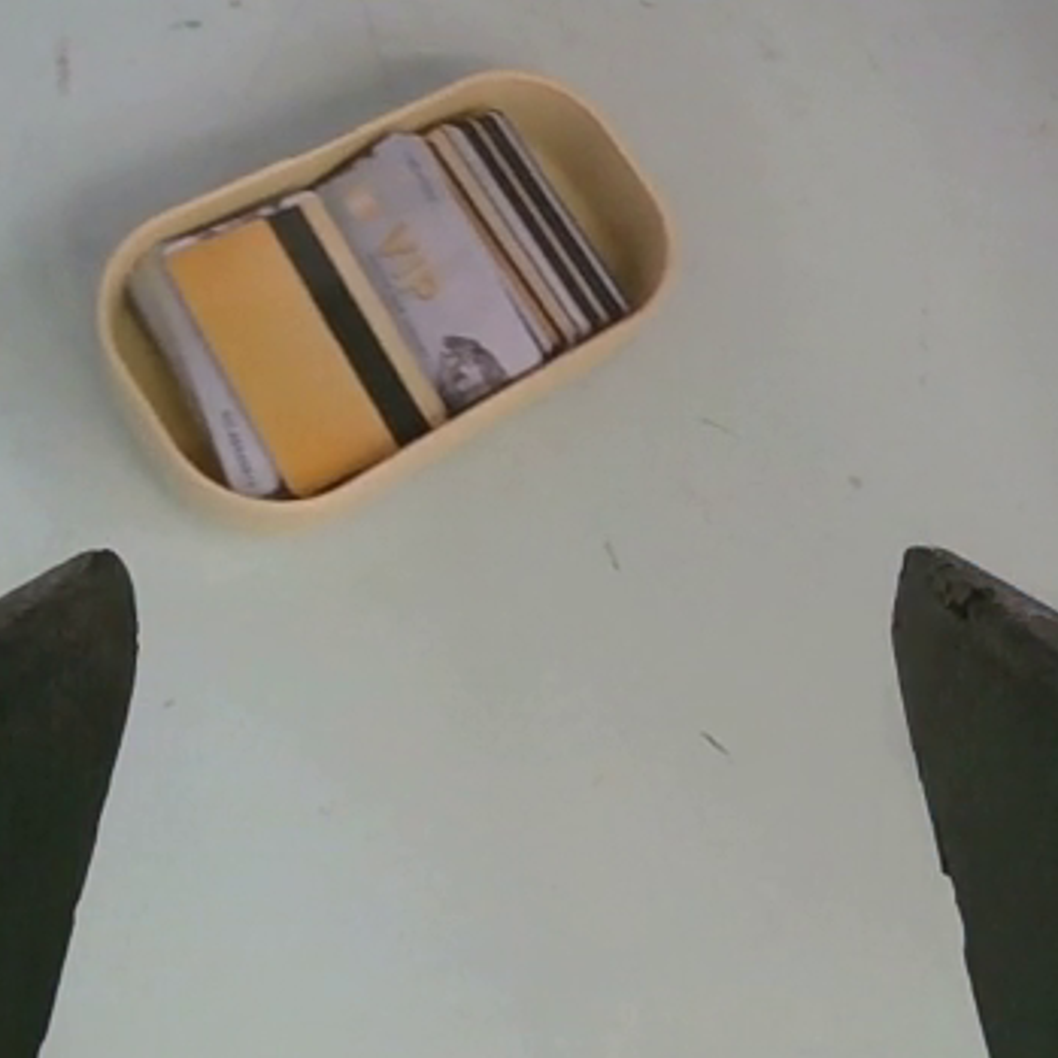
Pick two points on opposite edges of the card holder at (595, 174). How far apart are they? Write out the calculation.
Physical size ≈ 10.8 cm
Edge pixels: (313, 149), (461, 445)
Size in pixels = √((461 - 313)² + (445 - 149)²) = 331 px
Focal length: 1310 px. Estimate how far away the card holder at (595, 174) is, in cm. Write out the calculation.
Distance from the camera = focal length × physical size / size in pixels = 1310 × 10.8 / 331 = 42.7 cm
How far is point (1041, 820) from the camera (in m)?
0.107
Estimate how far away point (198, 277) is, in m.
0.394
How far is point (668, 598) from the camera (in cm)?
44.6
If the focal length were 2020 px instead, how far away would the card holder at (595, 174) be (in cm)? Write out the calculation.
Distance from the camera = focal length × physical size / size in pixels = 2020 × 10.8 / 331 = 65.9 cm
